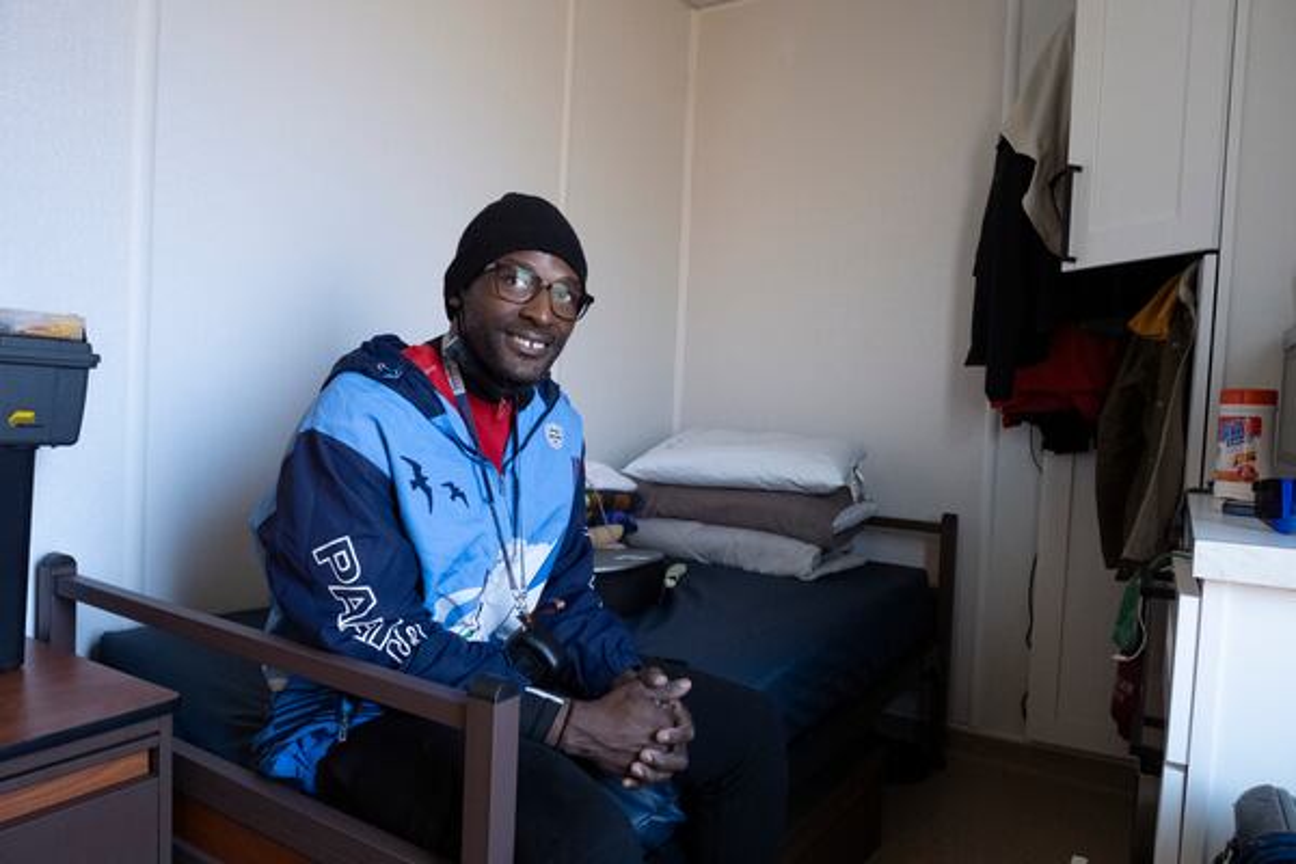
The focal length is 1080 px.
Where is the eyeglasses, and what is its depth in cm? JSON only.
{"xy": [532, 286], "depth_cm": 148.0}
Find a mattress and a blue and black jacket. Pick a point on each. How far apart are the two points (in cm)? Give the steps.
Mattress: pixel (685, 627), depth ≈ 193.1 cm
Blue and black jacket: pixel (422, 547), depth ≈ 136.5 cm
Gap in the image plane ≈ 40.6 cm
Depth gap = 193.1 - 136.5 = 56.6 cm
Distance = sqrt(gap in the image plane^2 + depth gap^2) = sqrt(40.6^2 + 56.6^2) = 69.7 cm
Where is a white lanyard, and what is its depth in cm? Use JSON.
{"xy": [517, 497], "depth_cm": 151.0}
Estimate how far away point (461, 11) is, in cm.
222.9
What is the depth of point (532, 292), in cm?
147.7
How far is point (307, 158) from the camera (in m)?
1.94
